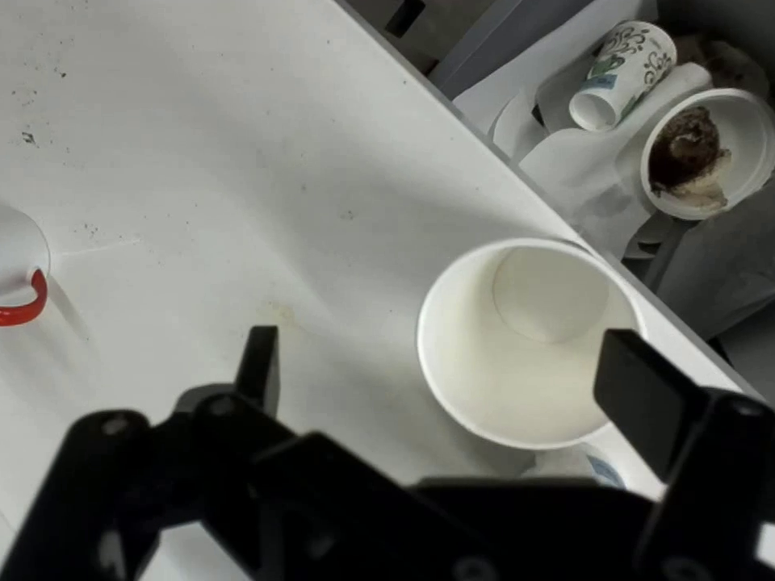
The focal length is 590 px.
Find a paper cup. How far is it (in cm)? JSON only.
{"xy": [634, 63], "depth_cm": 68.4}
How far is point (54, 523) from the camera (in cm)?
8.4
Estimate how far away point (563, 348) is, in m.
0.326
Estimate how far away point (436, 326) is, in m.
0.264
